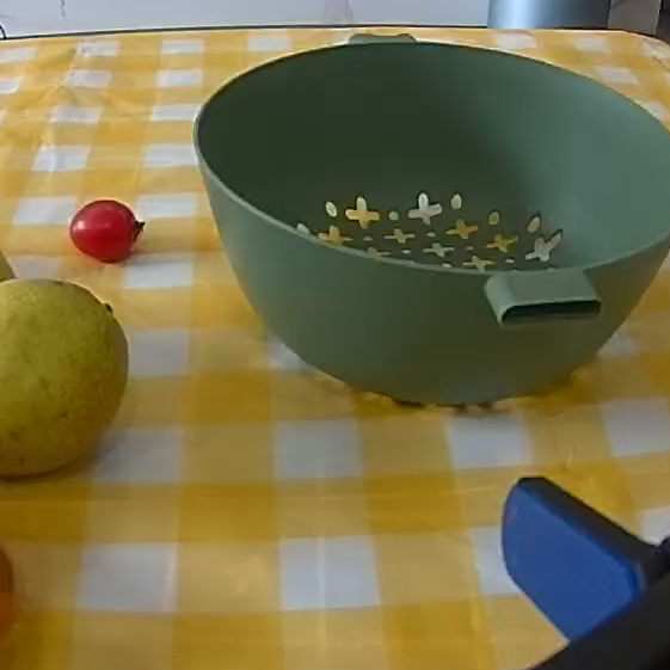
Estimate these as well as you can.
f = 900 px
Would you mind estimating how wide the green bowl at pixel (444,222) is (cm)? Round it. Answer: roughly 15 cm
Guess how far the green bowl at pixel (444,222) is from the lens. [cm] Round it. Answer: roughly 43 cm
